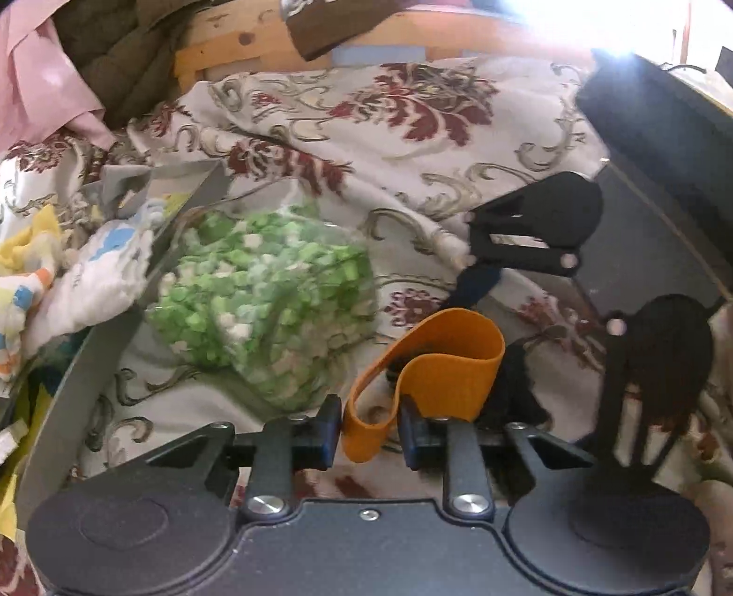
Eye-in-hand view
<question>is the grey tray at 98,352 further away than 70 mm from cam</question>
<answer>yes</answer>
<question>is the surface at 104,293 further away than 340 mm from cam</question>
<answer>no</answer>
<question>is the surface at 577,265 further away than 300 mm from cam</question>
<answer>no</answer>
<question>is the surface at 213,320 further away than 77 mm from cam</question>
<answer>yes</answer>
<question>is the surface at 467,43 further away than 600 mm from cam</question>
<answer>no</answer>
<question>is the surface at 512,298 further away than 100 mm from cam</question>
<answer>yes</answer>
